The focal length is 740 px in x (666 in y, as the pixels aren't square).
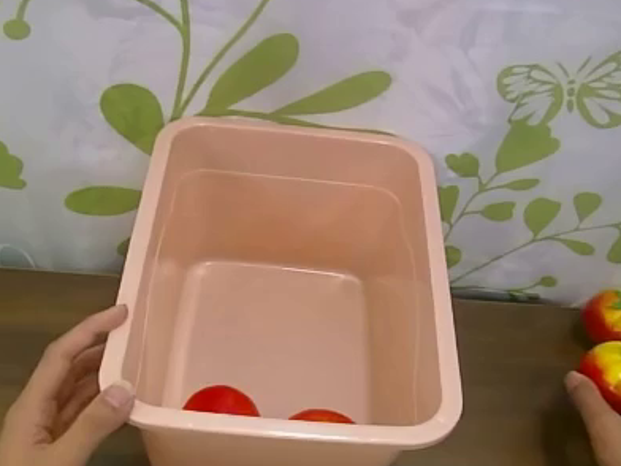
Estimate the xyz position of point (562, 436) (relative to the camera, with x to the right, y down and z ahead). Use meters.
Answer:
(0.227, 0.203, 0.654)

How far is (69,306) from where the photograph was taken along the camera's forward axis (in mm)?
728

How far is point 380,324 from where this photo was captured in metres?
0.71

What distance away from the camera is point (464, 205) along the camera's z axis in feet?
2.27

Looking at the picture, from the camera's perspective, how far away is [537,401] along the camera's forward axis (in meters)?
0.68

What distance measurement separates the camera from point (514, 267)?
75.7 centimetres

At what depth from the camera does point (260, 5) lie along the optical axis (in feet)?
1.85

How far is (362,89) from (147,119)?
0.585 feet

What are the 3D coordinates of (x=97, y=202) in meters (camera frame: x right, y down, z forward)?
(-0.192, -0.030, 0.675)

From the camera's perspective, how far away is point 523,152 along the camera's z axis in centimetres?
65.7

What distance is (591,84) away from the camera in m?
0.60

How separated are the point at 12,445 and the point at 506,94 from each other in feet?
1.49

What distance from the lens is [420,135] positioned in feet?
2.12

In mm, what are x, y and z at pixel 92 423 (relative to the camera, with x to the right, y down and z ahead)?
(-125, 120, 410)
